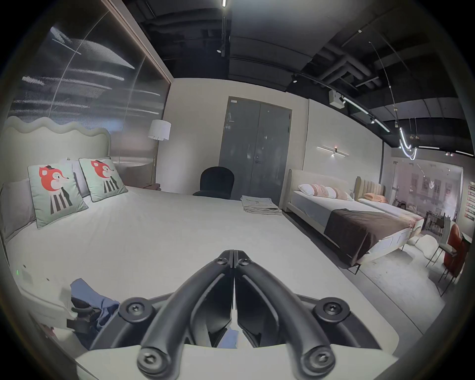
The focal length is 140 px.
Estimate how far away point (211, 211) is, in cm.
96.8
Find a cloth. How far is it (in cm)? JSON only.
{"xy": [253, 205], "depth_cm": 113.8}
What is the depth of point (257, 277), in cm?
7.4
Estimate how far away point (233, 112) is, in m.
2.619
